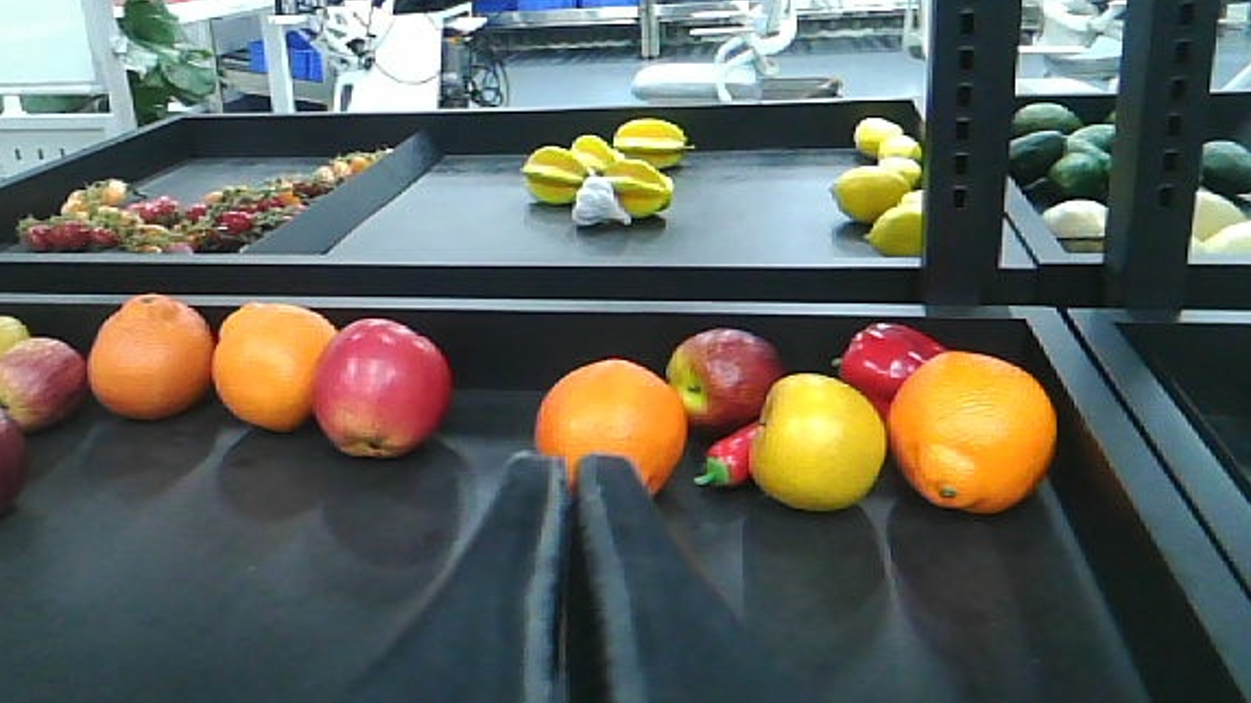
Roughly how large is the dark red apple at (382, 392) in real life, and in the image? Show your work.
True size ~ 9.3 cm
Opposite edges: (382, 319), (382, 455)
Size in pixels = 455 - 319 = 136 px
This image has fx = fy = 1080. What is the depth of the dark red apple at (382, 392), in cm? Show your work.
Distance from the camera = focal length * true size / size in pixels = 1080 * 9.3 / 136 = 73.9 cm
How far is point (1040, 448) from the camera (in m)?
0.622
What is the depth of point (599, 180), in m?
1.259
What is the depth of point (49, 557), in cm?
66.2
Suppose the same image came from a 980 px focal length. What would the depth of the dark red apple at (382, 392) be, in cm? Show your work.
Distance from the camera = focal length * true size / size in pixels = 980 * 9.3 / 136 = 67.0 cm
